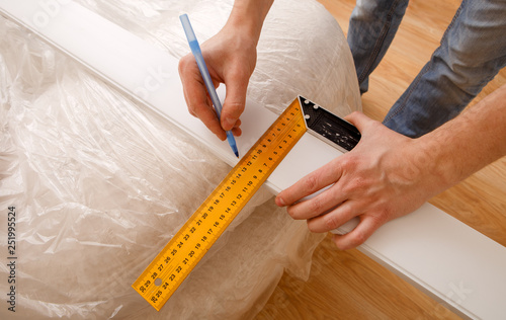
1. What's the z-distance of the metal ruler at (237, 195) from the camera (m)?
0.406m
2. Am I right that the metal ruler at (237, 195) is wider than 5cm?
nope
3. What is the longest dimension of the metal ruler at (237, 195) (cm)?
28.5cm
